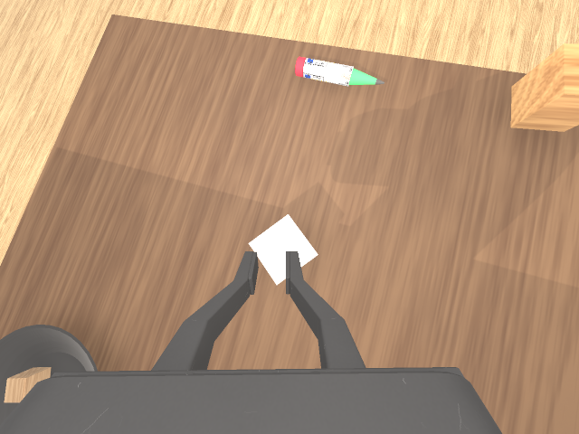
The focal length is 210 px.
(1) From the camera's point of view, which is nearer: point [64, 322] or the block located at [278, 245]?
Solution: The block located at [278, 245], it seems.
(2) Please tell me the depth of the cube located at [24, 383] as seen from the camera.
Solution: Depth: 20.6cm.
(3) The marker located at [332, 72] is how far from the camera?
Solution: Maybe 22.9cm.
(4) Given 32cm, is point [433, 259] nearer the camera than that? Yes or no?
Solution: Yes
